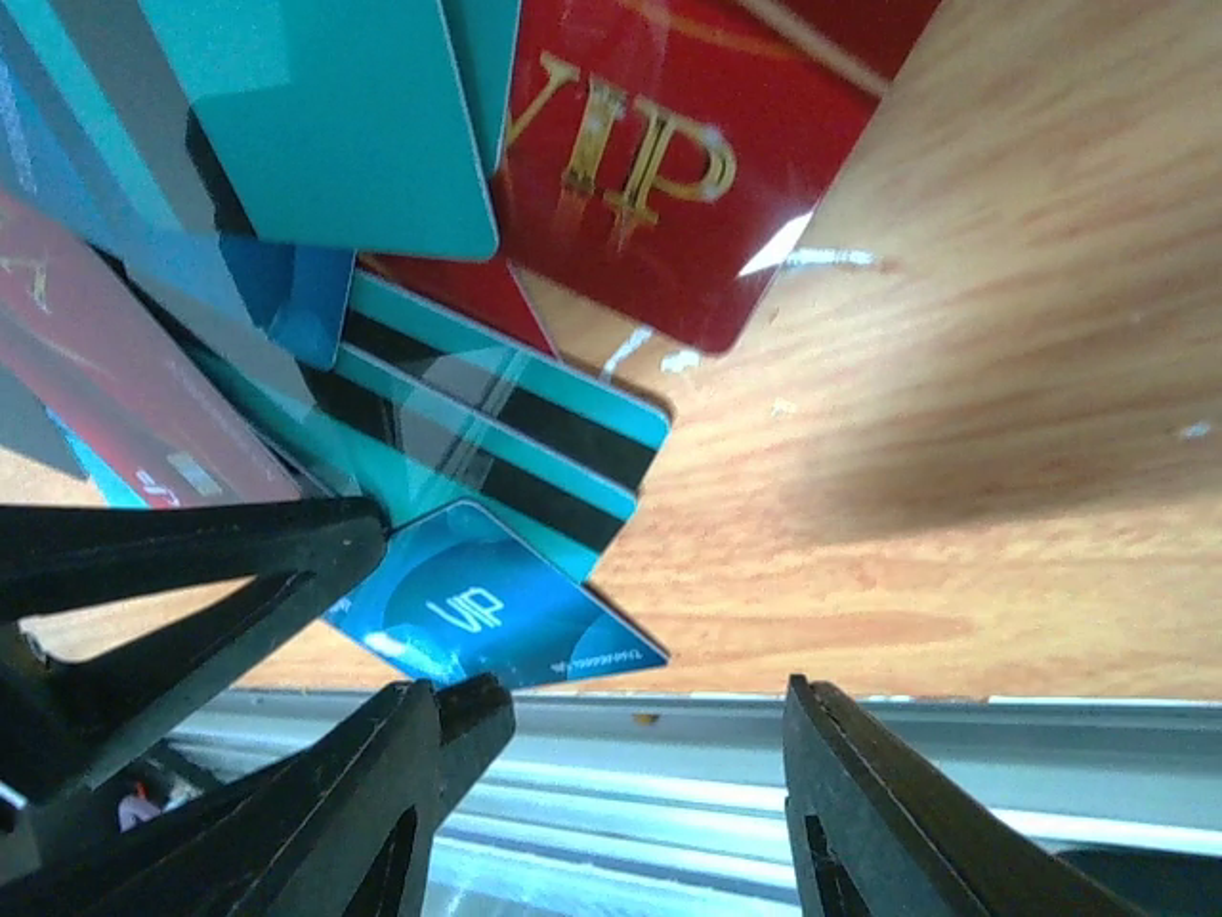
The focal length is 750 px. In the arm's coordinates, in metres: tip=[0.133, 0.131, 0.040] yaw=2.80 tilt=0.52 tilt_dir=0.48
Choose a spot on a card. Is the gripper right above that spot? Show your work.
Card: pixel (562, 409)
Spot straight below the gripper: (688, 527)
Gap right in the image ≈ -0.019 m
Gap up in the image ≈ 0.020 m
Image right, in the arm's axes = (cos(yaw), sin(yaw)) = (cos(2.80), sin(2.80)) = (-0.942, 0.335)
Image up, in the arm's axes = (-sin(yaw), cos(yaw)) = (-0.335, -0.942)
Move = gap right · image right + gap up · image up = -0.019 · (-0.942, 0.335) + 0.020 · (-0.335, -0.942) = (0.011, -0.025) m
Target = tip + move = (0.133, 0.131) + (0.011, -0.025) = (0.144, 0.106) m
Distance to move = √(0.011² + (-0.025)²) = 0.027 m
Lined up (within 0.02 m)? 0.027 ≥ 0.02, so no
